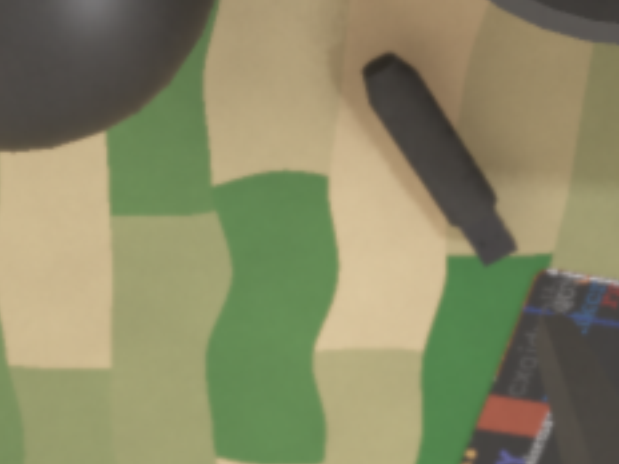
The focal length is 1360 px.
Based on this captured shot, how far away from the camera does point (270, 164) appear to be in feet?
0.909

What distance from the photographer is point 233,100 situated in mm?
268

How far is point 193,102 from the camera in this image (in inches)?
10.55

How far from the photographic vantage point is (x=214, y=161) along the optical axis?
0.276 metres

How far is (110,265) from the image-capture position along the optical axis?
0.289 metres

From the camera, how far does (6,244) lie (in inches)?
11.18

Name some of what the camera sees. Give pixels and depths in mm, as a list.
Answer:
- plug [436, 156]: 267 mm
